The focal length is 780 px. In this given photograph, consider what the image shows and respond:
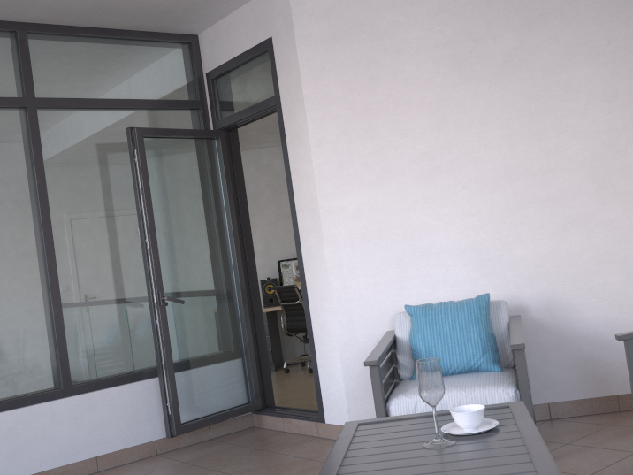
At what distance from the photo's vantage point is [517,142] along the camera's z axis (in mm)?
4640

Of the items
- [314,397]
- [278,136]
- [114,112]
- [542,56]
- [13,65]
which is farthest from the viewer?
[278,136]

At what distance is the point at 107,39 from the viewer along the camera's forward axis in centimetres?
544

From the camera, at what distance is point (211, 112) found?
577cm

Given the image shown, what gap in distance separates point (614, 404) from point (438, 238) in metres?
1.42

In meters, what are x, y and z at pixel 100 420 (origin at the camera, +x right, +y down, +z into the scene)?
(-1.37, 1.16, 5.08)

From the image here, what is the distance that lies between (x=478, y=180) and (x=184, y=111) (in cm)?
227

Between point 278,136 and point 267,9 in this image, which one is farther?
point 278,136

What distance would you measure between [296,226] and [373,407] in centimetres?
123

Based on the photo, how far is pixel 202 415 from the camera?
5.29 meters

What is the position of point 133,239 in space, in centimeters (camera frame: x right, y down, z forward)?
(-124, 1, 540)

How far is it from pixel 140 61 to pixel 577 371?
3581 mm

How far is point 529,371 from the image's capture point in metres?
4.62

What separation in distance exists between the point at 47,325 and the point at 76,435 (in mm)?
707

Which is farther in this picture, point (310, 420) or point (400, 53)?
point (310, 420)

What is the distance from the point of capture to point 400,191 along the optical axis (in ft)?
15.6

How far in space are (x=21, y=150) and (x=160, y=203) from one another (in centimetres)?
91

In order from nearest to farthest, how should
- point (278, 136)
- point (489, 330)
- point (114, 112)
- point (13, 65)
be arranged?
1. point (489, 330)
2. point (13, 65)
3. point (114, 112)
4. point (278, 136)

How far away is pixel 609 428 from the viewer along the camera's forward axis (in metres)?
4.22

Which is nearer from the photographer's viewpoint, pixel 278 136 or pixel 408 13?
pixel 408 13

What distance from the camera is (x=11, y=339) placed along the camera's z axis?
4.88m

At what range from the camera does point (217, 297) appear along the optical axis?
18.0 ft

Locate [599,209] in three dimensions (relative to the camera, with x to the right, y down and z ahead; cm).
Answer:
(168, -17, 456)
